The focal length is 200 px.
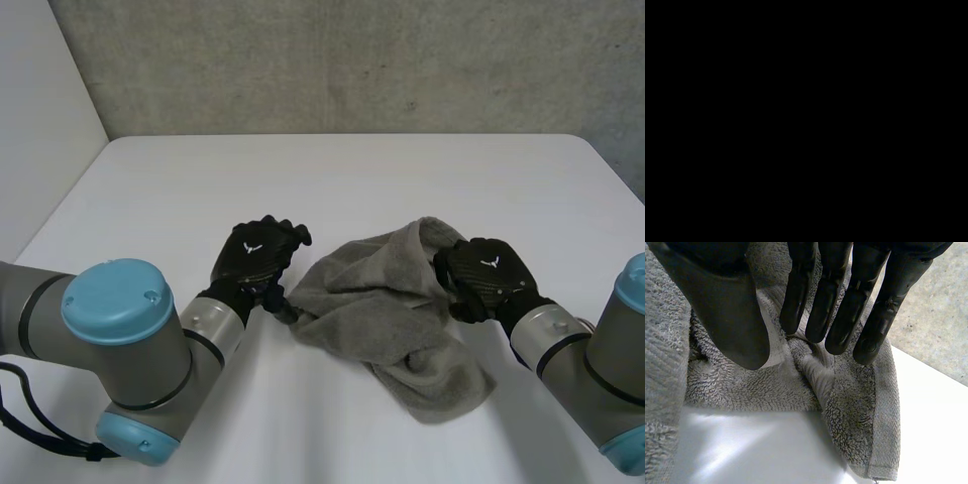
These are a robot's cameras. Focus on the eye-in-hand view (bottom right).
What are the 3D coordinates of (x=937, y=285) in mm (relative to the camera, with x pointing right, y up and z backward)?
(365, 211, -544)

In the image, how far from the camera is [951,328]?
21.39 inches

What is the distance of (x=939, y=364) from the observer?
573mm

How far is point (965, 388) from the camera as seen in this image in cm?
51.5

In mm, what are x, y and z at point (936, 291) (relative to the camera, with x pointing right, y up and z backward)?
(366, 194, -547)

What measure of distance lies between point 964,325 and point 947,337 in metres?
0.05

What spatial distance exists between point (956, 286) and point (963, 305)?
0.182ft

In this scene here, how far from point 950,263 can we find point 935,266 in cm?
3.5

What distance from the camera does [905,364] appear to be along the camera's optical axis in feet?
1.67

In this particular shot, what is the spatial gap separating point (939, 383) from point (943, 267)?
314mm

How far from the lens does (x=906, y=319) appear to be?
0.60 metres

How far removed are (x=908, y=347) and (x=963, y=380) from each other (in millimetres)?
166

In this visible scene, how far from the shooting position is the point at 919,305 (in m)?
0.57

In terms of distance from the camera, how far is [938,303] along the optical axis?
1.803 feet

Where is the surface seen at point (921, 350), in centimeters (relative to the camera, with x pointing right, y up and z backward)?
(35.1, 3.4, -59.1)

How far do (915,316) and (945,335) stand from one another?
9.8 cm

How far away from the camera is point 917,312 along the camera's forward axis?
58.1 centimetres

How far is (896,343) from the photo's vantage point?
0.62 meters
